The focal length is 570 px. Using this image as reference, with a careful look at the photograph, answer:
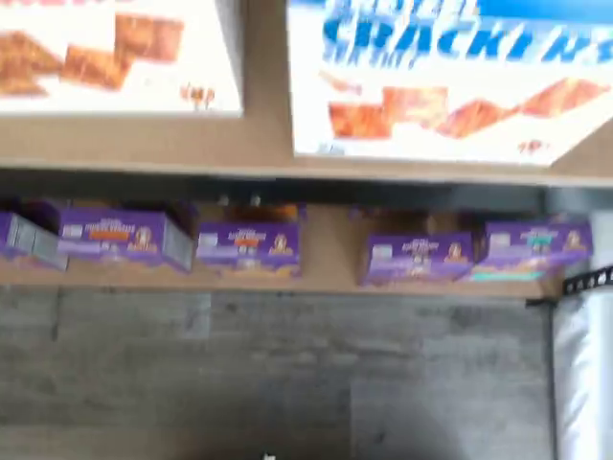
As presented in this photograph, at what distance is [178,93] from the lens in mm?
293

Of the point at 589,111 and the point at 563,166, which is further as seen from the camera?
the point at 563,166

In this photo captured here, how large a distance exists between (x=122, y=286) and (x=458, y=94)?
32.88 inches

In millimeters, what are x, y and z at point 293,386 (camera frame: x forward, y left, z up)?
(1003, 37, -253)

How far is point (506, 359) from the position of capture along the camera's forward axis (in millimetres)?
1005

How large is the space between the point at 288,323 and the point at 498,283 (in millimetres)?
366

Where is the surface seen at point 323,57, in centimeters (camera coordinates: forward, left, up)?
(21.8, -0.3, 6.9)

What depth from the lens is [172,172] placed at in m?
0.338

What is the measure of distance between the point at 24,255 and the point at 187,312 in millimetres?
286

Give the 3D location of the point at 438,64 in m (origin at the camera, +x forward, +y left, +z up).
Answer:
(0.217, -0.046, 0.066)

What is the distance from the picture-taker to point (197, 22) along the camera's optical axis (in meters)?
0.233

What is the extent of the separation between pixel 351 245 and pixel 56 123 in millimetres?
682

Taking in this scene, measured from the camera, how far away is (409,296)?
3.371ft

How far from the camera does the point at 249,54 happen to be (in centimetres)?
32.6

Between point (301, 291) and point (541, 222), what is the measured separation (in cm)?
42.7

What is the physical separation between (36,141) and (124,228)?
0.466m

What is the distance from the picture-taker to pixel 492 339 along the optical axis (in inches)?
39.84

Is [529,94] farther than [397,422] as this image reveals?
No

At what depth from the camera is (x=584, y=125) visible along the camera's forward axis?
0.866 ft

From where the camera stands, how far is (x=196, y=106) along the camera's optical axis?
310 mm

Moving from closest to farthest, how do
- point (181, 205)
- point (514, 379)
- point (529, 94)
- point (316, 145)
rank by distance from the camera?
1. point (529, 94)
2. point (316, 145)
3. point (181, 205)
4. point (514, 379)

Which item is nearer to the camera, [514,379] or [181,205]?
[181,205]

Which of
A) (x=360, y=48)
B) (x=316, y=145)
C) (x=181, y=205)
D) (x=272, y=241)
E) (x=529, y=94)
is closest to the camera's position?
(x=360, y=48)
